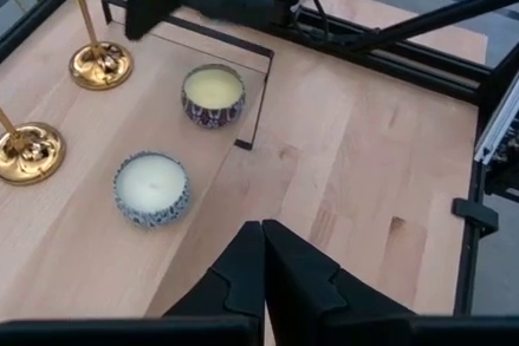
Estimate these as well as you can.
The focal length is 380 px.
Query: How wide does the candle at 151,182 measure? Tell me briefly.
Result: Width-wise, the candle at 151,182 comes in at 5.9 centimetres.
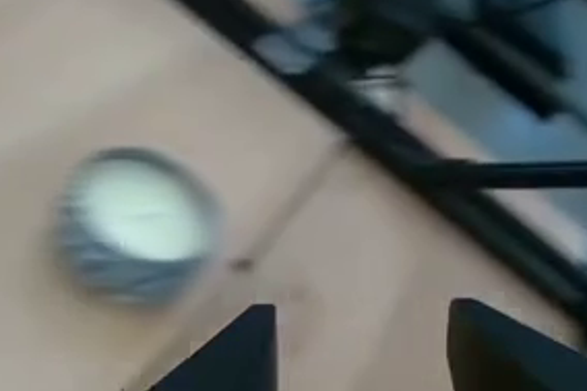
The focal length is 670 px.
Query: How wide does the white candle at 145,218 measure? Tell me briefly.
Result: Width-wise, the white candle at 145,218 comes in at 5.1 centimetres.
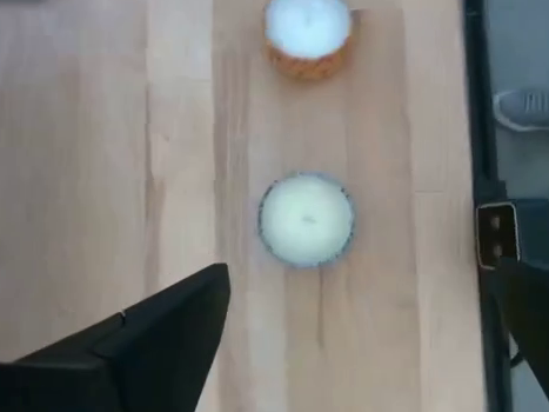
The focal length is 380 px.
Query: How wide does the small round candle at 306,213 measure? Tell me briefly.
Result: Width-wise, the small round candle at 306,213 comes in at 6.0 centimetres.
